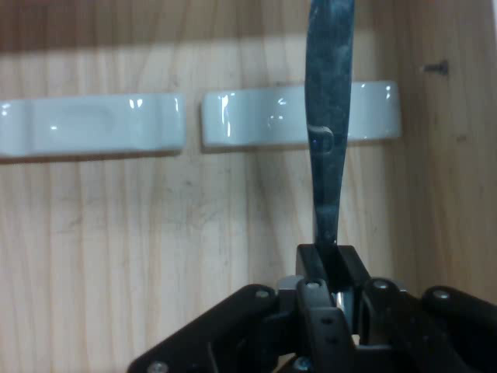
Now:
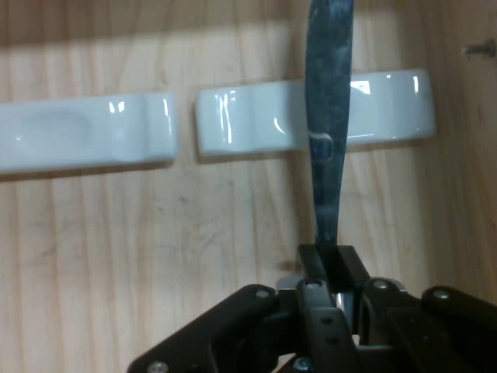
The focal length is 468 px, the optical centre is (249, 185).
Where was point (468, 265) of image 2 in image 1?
[424, 246]
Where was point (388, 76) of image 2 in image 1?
[363, 86]
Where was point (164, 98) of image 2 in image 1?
[175, 97]
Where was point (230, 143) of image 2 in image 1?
[229, 137]
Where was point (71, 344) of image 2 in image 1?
[92, 299]
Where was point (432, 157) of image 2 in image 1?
[398, 155]
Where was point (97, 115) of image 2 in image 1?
[119, 110]
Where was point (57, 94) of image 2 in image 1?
[86, 91]
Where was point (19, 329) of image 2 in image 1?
[49, 286]
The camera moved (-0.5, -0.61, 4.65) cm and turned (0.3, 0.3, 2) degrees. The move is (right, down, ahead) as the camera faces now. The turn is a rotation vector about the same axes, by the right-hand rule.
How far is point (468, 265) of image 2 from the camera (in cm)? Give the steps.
Match in image 1: (424, 246)
Lens distortion: small
Without the rotation = (424, 246) rotated by (-0.3, -0.3, -2) degrees = (423, 242)
Disparity in x = 423 - 468 = -45 px
Pixels from centre = 423 - 249 = 174 px
Depth = (focal length × move right - pixels from centre × move ahead) / disparity = (468 × (-0.5) - 174 × 4.65) / (-45) = (-234 - 809.1) / (-45) = -1043.1 / (-45) = 23.2 cm
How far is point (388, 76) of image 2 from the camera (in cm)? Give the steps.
Match in image 1: (363, 86)
Lens distortion: small
Without the rotation = (363, 86) rotated by (-0.3, -0.3, -2) degrees = (357, 85)
Disparity in x = 357 - 388 = -31 px
Pixels from centre = 357 - 249 = 108 px
Depth = (focal length × move right - pixels from centre × move ahead) / disparity = (468 × (-0.5) - 108 × 4.65) / (-31) = (-234 - 502.2) / (-31) = -736.2 / (-31) = 23.7 cm
